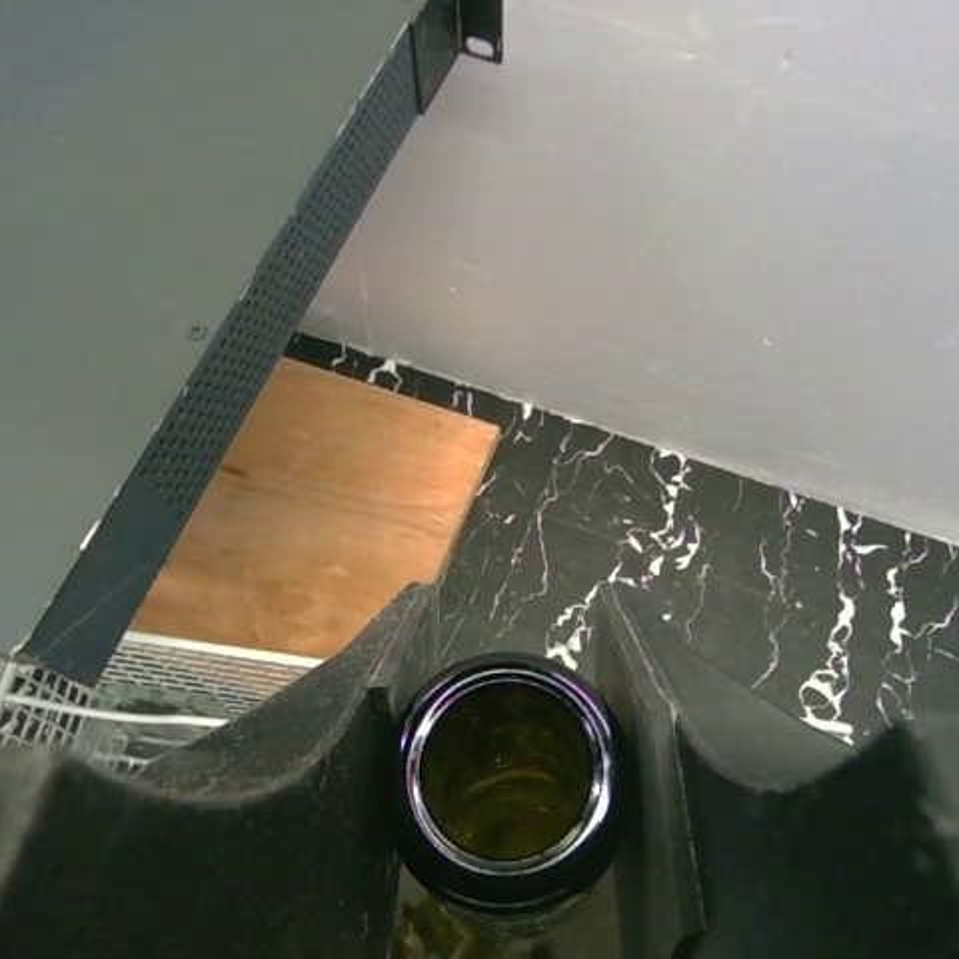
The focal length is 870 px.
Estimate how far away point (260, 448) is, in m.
0.572
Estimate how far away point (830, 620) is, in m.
0.548
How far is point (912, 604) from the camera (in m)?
0.558
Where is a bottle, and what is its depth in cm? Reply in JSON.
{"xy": [506, 730], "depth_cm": 10.8}
